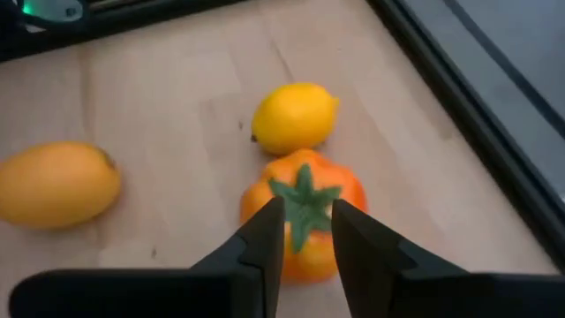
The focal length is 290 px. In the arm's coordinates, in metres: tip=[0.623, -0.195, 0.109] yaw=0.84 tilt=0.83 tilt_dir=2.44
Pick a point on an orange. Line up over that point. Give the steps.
Orange: pixel (304, 212)
Where the gripper would land: (309, 233)
Offset right in the picture ≈ -0.003 m
Offset up in the picture ≈ 0.012 m
Picture right, in the arm's axes = (cos(yaw), sin(yaw)) = (cos(0.84), sin(0.84)) = (0.667, 0.745)
Picture up, in the arm's axes = (-sin(yaw), cos(yaw)) = (-0.745, 0.667)
Move = offset right × picture right + offset up × picture up = -0.003 × (0.667, 0.745) + 0.012 × (-0.745, 0.667) = (-0.011, 0.006) m
Target = tip + move = (0.623, -0.195) + (-0.011, 0.006) = (0.612, -0.189) m
Length of the move = √((-0.011)² + 0.006²) = 0.013 m
Lined up already (within 0.02 m)? 0.013 < 0.02, so yes
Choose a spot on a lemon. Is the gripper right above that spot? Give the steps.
Lemon: pixel (294, 117)
Where the gripper would land: (309, 233)
Offset right in the picture ≈ -0.007 m
Offset up in the picture ≈ 0.083 m
Picture right, in the arm's axes = (cos(yaw), sin(yaw)) = (cos(0.84), sin(0.84)) = (0.667, 0.745)
Picture up, in the arm's axes = (-sin(yaw), cos(yaw)) = (-0.745, 0.667)
Move = offset right × picture right + offset up × picture up = -0.007 × (0.667, 0.745) + 0.083 × (-0.745, 0.667) = (-0.067, 0.050) m
Target = tip + move = (0.623, -0.195) + (-0.067, 0.050) = (0.556, -0.145) m
Length of the move = √((-0.067)² + 0.050²) = 0.084 m
Lined up (within 0.02 m)? 0.084 ≥ 0.02, so no
